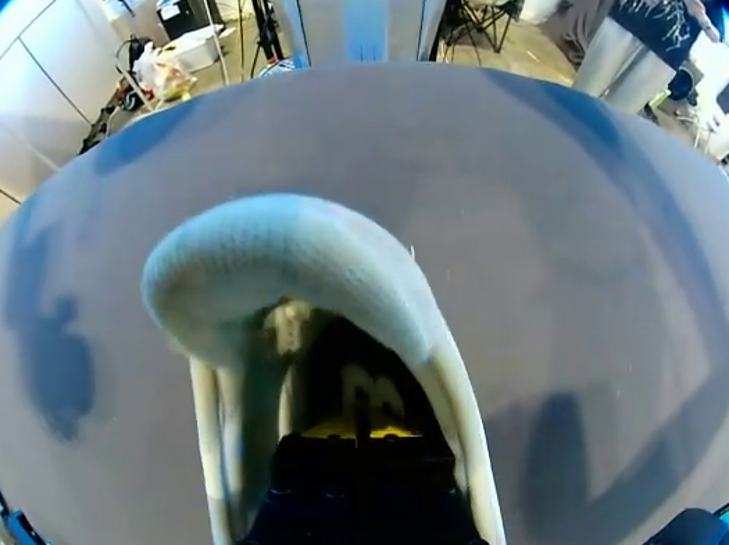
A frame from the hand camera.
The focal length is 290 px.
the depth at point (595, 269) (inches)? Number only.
6.1
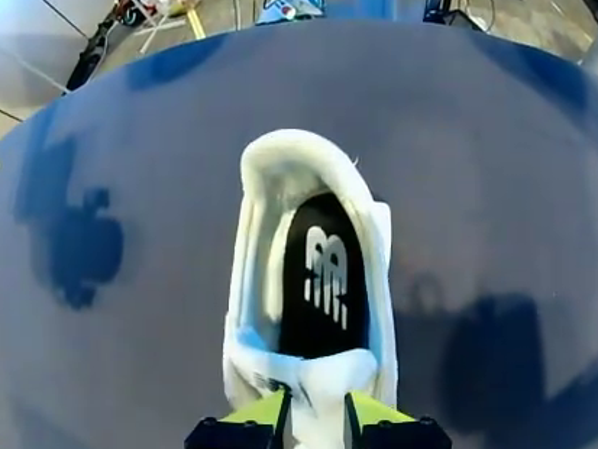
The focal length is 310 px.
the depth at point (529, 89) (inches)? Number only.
8.8
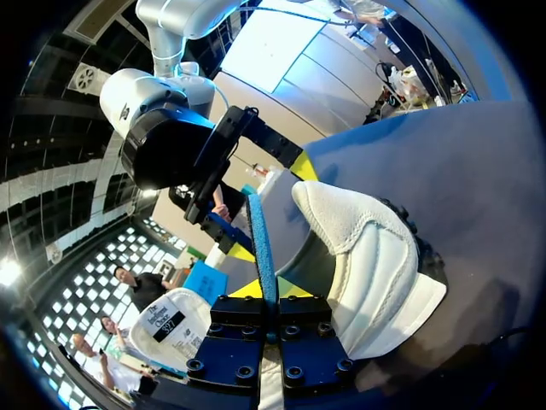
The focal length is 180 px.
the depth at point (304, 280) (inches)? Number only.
5.0
